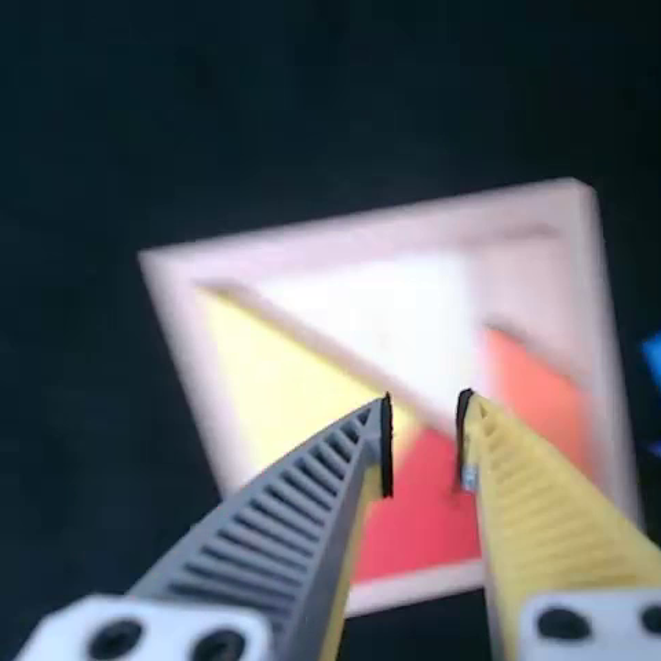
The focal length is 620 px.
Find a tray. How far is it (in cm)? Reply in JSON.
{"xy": [368, 232], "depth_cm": 17.6}
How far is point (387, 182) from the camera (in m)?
0.174
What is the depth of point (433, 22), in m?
0.165
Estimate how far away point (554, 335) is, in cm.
18.8
